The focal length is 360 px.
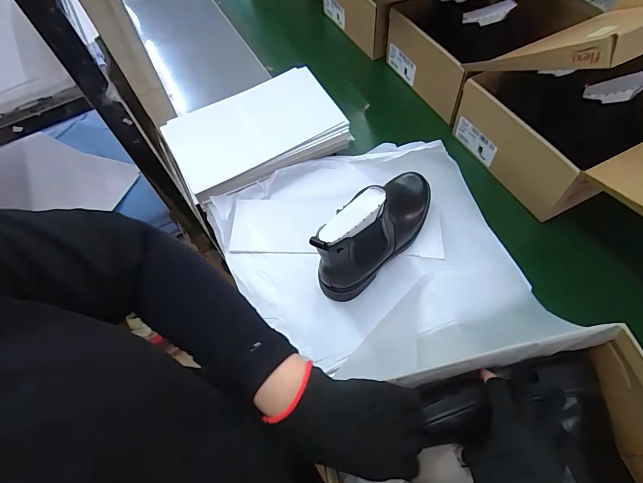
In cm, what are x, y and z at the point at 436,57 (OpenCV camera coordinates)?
(23.1, -36.8, 72.4)

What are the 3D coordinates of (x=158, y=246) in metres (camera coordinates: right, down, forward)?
(-0.147, 0.004, 0.326)

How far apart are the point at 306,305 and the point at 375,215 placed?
18.0cm

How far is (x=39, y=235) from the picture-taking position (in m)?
0.250

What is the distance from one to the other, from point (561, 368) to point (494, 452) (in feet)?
0.491

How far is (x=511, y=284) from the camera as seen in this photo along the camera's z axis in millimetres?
558

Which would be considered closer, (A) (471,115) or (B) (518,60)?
(B) (518,60)

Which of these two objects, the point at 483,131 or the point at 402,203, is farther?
the point at 483,131

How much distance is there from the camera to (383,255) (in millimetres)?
522

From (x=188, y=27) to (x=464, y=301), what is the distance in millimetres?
1363

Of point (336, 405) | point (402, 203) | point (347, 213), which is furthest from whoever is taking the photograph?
point (402, 203)

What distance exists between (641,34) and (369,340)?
49.9 centimetres

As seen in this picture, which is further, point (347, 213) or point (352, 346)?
point (352, 346)

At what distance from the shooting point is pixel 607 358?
42.6 centimetres

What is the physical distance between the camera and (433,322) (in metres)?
0.524

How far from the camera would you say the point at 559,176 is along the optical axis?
0.549m

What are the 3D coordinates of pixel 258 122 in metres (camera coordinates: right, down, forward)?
(-0.130, -0.246, 0.743)

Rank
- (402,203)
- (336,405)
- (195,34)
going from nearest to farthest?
(336,405) < (402,203) < (195,34)

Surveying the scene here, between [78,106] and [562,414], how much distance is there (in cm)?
73.7

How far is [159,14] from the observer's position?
1344mm

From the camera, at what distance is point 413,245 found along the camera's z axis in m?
0.580

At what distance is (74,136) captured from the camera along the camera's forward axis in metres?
0.812

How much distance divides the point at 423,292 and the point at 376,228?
14.6cm
